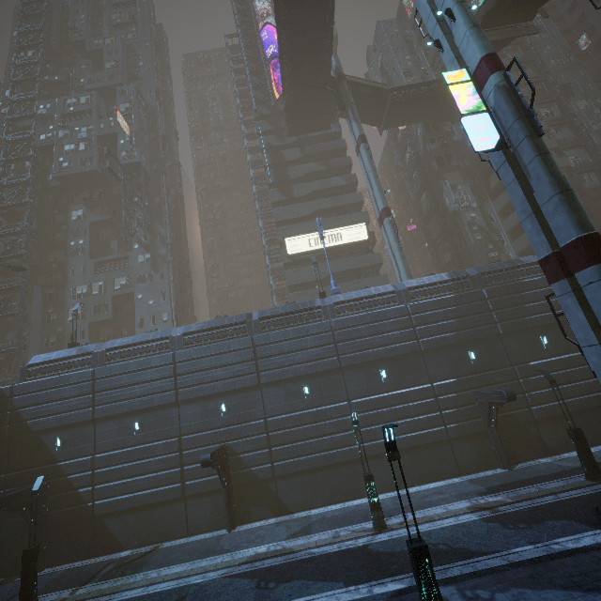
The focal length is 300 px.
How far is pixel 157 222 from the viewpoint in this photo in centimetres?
4244

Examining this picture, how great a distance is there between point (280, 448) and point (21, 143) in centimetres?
5804

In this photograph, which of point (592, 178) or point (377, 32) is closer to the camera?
point (592, 178)

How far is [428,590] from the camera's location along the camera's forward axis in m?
8.15

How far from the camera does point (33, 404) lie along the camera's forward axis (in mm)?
21719

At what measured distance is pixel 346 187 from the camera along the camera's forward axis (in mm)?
40781

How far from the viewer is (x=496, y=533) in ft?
41.0

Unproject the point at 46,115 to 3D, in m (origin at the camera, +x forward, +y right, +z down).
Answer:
(45.06, -38.09, -27.67)

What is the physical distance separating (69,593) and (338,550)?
13.8m

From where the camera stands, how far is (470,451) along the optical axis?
20.1 meters

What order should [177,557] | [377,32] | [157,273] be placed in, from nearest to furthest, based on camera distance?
1. [177,557]
2. [157,273]
3. [377,32]

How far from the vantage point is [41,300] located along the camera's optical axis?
3928cm

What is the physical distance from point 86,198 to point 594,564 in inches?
2301

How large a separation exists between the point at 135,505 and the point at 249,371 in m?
11.0

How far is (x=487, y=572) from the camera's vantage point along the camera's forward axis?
34.0ft

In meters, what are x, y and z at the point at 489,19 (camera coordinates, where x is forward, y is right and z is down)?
(27.28, 17.18, -25.53)

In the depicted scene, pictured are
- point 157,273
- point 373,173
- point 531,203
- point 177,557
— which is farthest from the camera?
point 157,273

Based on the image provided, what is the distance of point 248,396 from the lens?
21578mm

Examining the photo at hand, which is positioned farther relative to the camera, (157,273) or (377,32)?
(377,32)

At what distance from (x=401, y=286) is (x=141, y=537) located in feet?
82.2

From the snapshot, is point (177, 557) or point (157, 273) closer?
point (177, 557)

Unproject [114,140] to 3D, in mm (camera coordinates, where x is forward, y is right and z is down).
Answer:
(44844, -27817, -23893)

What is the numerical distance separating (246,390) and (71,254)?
119 ft
